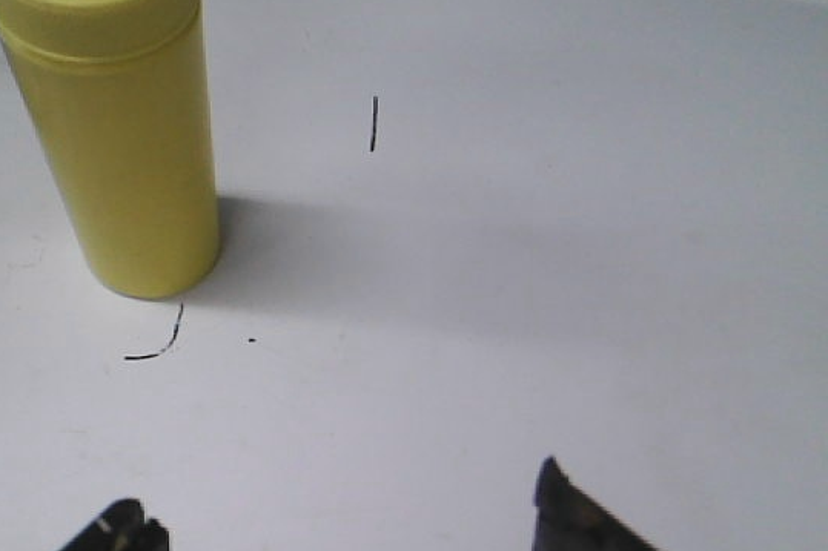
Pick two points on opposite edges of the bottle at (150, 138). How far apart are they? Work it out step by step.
Real size ≈ 5.8 cm
Endpoints: (43, 147), (210, 134)
Size in the image = √((210 - 43)² + (147 - 134)²) = 168 px
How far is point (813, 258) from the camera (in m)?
0.387
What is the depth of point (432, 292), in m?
0.361
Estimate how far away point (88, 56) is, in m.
0.219
